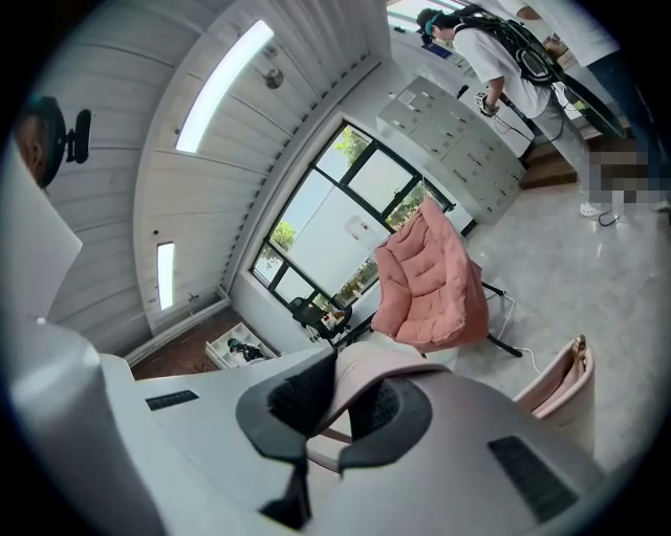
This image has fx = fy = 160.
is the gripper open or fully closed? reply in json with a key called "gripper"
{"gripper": "partly open"}
Tell me the distance from the camera to the pink chair at pixel x=429, y=281. Answer in meters. Round it.
1.0
Order the point at x=449, y=322 and the point at x=288, y=289 by distance to the camera: which is closest?
point at x=449, y=322
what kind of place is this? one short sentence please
it's an indoor room with a shiny grey floor, lockers and a big black-framed window.
What's the spatial distance between the pink chair at pixel x=429, y=281 and the point at x=481, y=258 (meters)? Round it.
1.0
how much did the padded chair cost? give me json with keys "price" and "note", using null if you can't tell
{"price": null, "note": "can't tell the price from a photo"}
